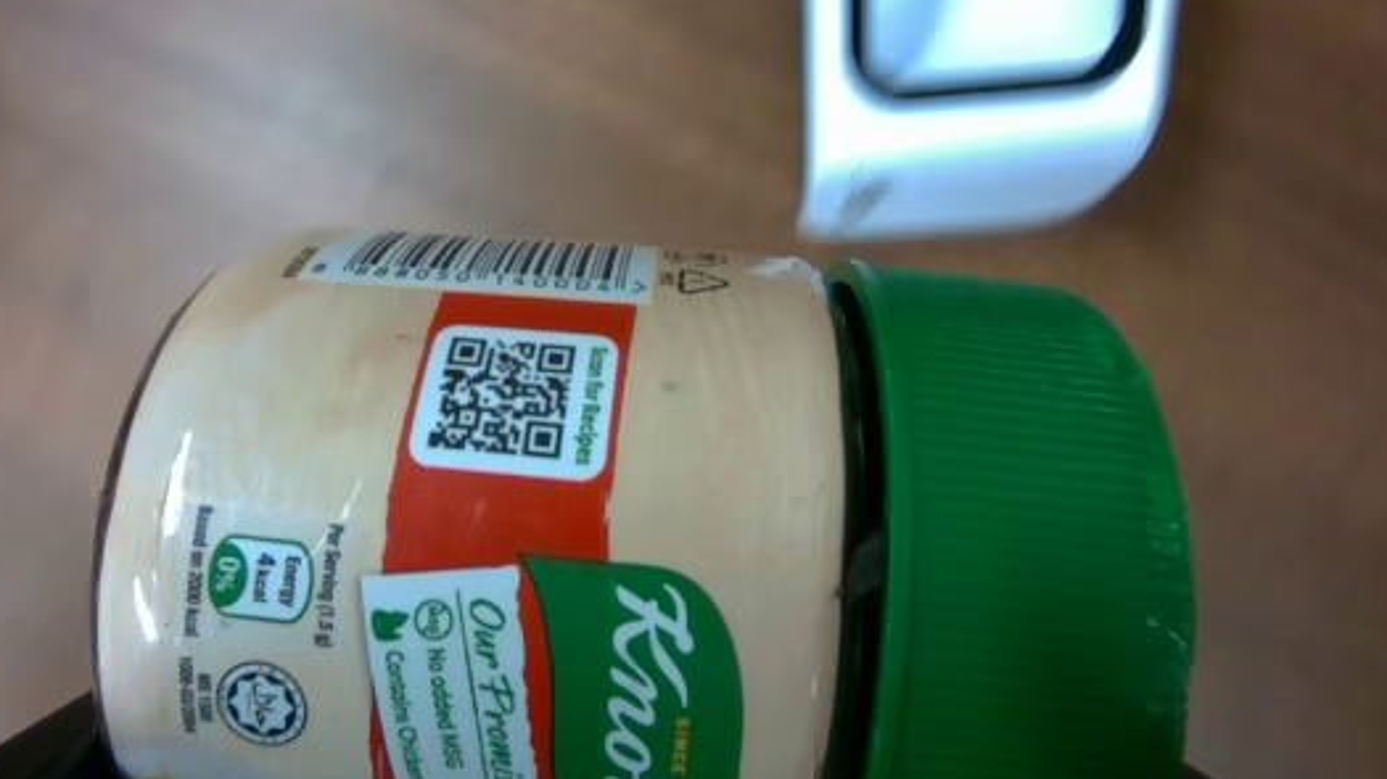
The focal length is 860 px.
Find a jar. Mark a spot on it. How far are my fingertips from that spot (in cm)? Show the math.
Where the fingertips would meet: at (587, 692), depth ≈ 9.5 cm
Jar: at (640, 550), depth ≈ 6.2 cm
Ahead = object depth - fingertip depth = 6.2 - 9.5 = -3.3 cm
Right of the fingertips ≈ 0.4 cm
Down from the fingertips ≈ -2.2 cm
Straight-line distance = √(ahead² + right² + down²) = √((-3.3)² + 0.4² + (-2.2)²) = 4.0 cm
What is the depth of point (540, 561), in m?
0.062
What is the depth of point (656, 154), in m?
0.299
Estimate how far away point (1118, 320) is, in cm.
27.7
